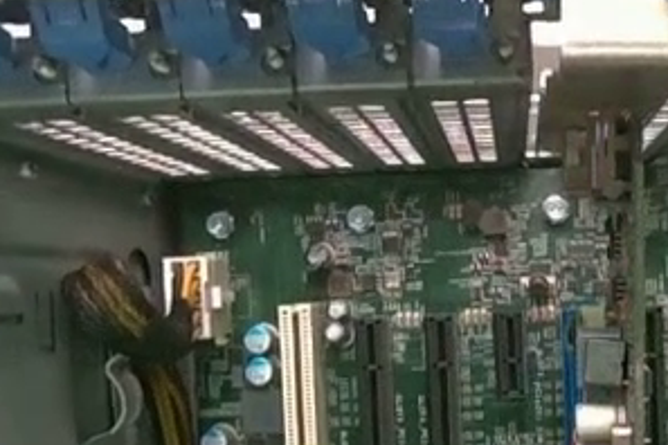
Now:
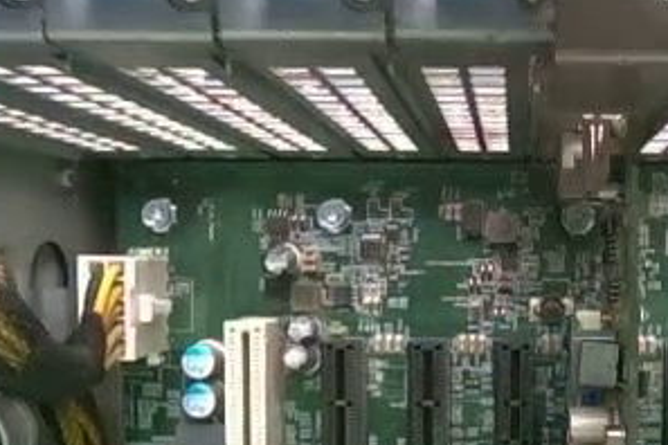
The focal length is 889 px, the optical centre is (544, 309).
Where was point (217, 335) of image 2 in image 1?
[270, 319]
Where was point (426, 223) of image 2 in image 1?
[433, 221]
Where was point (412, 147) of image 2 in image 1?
[421, 160]
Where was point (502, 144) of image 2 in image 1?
[491, 155]
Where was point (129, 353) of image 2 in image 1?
[205, 333]
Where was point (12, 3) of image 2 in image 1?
[159, 74]
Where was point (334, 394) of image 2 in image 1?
[366, 360]
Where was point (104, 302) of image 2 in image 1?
[188, 291]
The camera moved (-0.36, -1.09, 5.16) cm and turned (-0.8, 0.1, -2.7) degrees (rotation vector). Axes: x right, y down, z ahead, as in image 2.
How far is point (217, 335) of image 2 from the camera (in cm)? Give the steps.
In image 1: (270, 319)
Lens distortion: small
Without the rotation = (270, 319) rotated by (0.8, -0.1, 2.7) degrees = (268, 294)
Disparity in x = 268 - 217 = 51 px
Pixels from centre = 268 - 544 = -276 px
Depth = (focal length × move right - pixels from centre × move ahead) / disparity = (889 × (-0.36) - (-276) × 5.16) / 51 = (-320.04 - (-1424.16)) / 51 = 1104.12 / 51 = 21.6 cm
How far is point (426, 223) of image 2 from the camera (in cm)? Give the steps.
In image 1: (433, 221)
Lens distortion: small
Without the rotation = (433, 221) rotated by (0.8, -0.1, 2.7) degrees = (436, 203)
Disparity in y = 203 - 223 = -20 px
Pixels from centre = 203 - 309 = -106 px
Depth = (focal length × move down - pixels from centre × move ahead) / disparity = (889 × (-1.09) - (-106) × 5.16) / (-20) = (-969.01 - (-546.96)) / (-20) = -422.05 / (-20) = 21.1 cm
